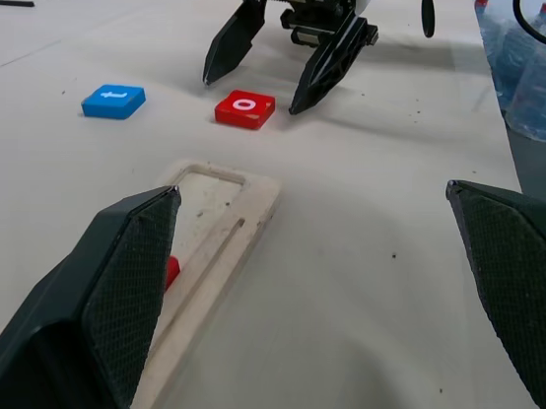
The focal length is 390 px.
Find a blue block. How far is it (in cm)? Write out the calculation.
Pixel: (111, 102)
Edges: (83, 102), (144, 102)
Span in the image = 144 − 83 = 61 px
True span ≈ 3.7 cm
Depth = focal length × true span / span in the image = 390 × 3.7 / 61 = 23.7 cm
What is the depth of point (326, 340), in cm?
12.9
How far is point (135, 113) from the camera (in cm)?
25.0
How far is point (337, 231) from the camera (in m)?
0.169
